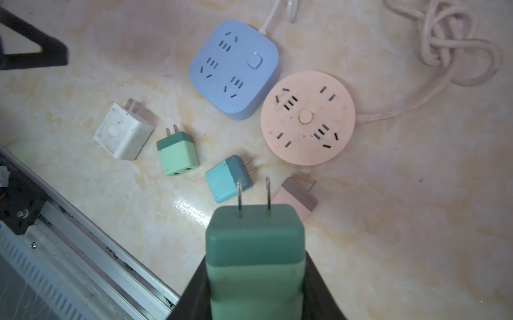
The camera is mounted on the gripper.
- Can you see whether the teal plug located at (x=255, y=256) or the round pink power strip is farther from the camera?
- The round pink power strip
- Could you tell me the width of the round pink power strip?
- 9.9 cm
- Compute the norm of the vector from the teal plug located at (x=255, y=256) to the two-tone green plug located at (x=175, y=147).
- 19.2 cm
